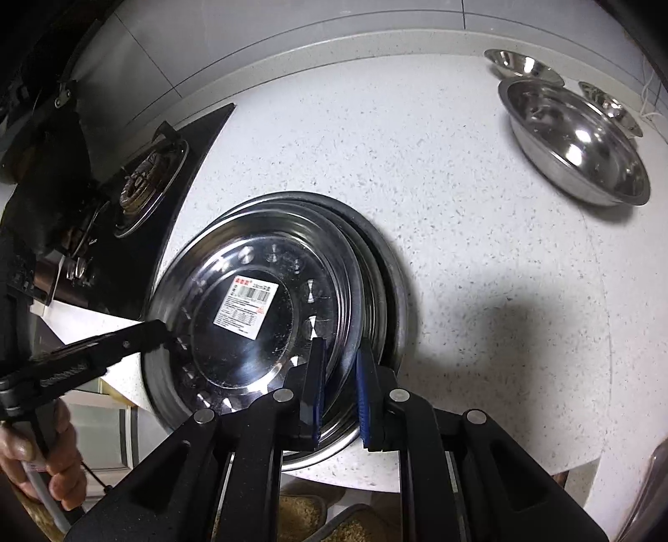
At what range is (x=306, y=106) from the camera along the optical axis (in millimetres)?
311

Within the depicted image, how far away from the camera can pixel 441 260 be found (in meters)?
0.176

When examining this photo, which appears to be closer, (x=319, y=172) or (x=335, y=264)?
(x=335, y=264)

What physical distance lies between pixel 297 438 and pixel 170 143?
0.533m

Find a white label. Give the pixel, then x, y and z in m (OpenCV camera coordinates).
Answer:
(250,309), at (-0.056, 0.020, 0.174)

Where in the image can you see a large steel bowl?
[580,142]

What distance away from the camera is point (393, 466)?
0.133m

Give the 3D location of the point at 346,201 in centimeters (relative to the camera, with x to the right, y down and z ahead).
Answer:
(1.4, -7.0, 22.0)

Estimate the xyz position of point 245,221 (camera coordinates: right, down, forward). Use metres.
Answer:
(-0.066, -0.047, 0.190)

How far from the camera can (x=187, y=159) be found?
35.2 cm

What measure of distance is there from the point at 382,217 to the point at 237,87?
0.424 metres

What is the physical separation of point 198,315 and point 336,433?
13.7cm

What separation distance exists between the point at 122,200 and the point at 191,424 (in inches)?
18.82

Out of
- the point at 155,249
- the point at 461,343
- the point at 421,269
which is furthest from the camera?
the point at 155,249

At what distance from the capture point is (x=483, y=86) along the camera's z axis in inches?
9.33

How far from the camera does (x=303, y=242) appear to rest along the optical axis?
172 mm

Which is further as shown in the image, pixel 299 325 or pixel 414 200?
pixel 414 200

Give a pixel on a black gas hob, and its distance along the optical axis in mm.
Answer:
[142,183], 330 mm

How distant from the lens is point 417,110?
0.804 ft

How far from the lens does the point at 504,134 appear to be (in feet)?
0.653
